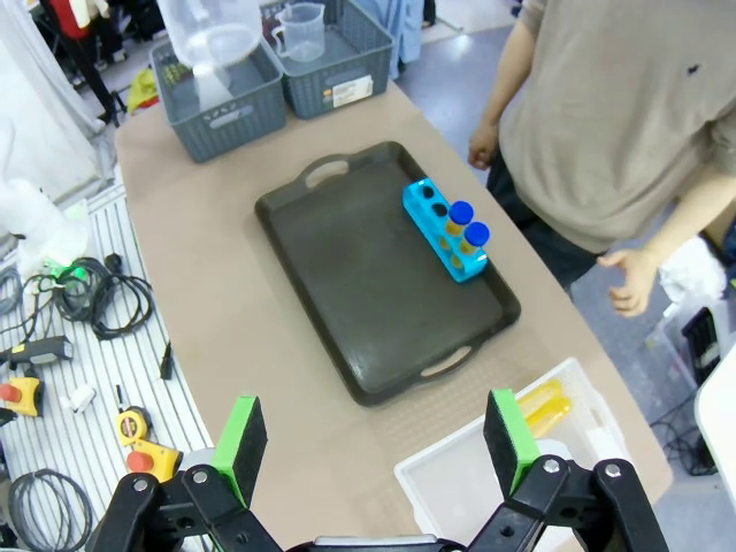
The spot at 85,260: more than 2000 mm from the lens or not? no
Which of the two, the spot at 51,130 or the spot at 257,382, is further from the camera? spot at 51,130
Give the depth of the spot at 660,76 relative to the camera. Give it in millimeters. 399
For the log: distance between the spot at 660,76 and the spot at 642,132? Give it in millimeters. 91
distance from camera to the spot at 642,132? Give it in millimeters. 468
